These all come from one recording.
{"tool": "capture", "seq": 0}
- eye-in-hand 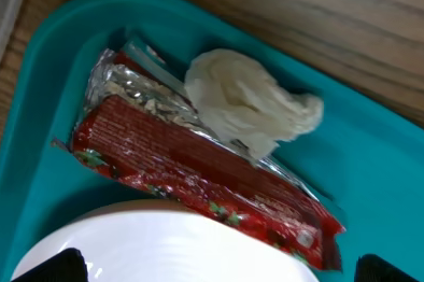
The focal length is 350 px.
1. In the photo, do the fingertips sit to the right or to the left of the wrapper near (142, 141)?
right
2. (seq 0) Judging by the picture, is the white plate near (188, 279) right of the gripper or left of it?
left
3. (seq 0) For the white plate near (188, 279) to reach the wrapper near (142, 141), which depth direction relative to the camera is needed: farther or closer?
closer
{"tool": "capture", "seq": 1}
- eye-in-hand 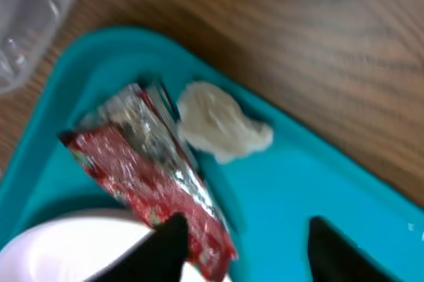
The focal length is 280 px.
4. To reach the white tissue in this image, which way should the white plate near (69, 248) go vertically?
up
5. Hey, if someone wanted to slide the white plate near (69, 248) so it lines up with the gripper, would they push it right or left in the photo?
right
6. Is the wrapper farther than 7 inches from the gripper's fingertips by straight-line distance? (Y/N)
N
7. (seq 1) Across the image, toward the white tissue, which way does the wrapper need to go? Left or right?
right
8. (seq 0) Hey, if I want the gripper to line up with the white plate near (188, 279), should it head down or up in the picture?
down
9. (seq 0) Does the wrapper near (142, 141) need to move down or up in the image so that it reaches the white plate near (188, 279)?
down
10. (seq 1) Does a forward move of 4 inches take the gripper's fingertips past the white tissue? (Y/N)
Y
